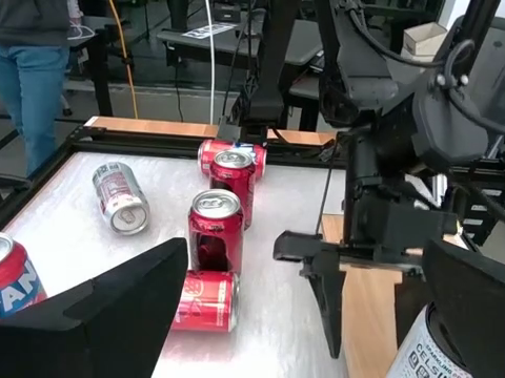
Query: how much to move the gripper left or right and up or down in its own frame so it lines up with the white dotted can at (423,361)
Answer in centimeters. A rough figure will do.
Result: right 8 cm, then down 10 cm
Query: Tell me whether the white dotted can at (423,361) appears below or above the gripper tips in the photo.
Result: below
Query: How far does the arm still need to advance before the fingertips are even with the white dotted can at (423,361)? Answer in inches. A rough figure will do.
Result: about 2 in
